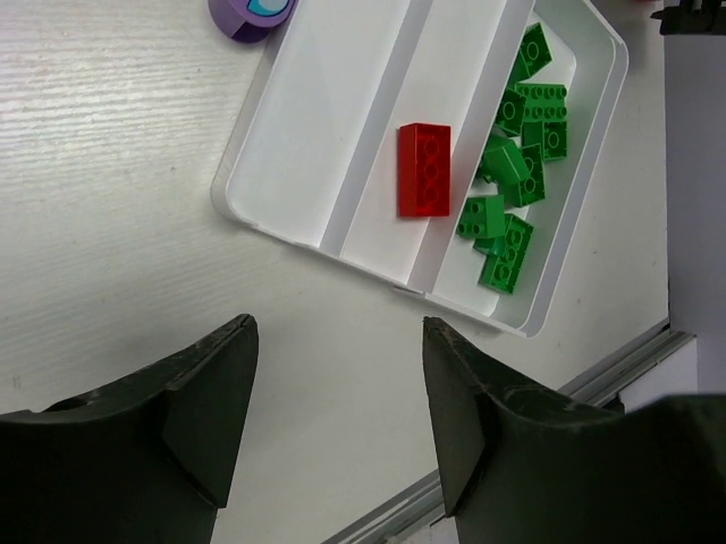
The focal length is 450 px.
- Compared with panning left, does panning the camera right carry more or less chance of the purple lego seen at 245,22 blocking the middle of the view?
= less
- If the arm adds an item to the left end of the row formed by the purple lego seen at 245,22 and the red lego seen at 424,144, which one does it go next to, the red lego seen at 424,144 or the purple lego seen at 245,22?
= the purple lego
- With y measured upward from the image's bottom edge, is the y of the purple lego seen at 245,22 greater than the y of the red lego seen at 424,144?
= yes
